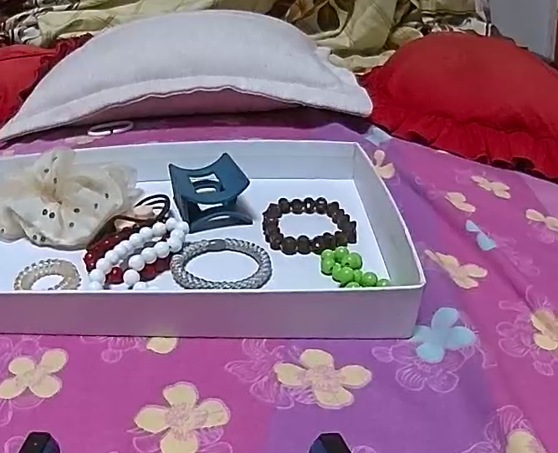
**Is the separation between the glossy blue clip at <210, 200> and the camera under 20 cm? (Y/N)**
N

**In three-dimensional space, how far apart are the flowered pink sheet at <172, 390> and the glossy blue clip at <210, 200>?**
15.1 cm

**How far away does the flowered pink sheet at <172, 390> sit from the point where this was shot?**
22.7 cm

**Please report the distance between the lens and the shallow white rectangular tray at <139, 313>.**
25.2 cm

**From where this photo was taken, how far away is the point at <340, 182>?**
43.5 cm

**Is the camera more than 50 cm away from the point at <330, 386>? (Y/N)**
N

